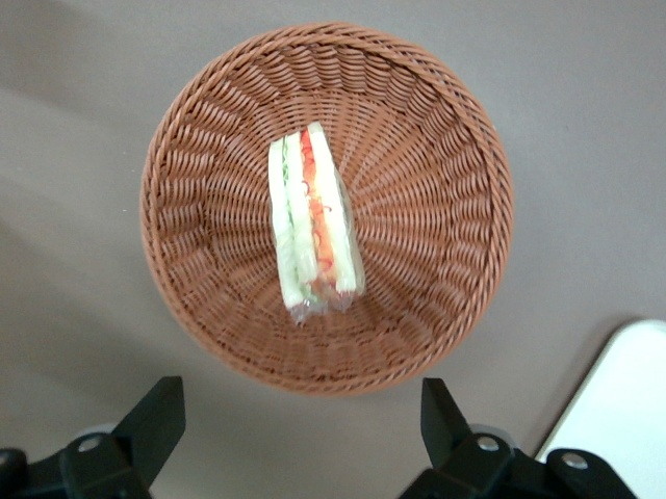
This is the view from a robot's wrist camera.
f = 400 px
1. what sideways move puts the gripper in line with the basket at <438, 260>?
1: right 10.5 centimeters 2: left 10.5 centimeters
1: right 10.5 centimeters
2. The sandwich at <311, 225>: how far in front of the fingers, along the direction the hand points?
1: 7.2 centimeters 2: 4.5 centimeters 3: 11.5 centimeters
3: 11.5 centimeters
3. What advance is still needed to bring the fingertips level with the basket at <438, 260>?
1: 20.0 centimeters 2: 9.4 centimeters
1: 20.0 centimeters
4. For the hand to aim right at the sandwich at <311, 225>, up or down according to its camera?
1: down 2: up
2: up
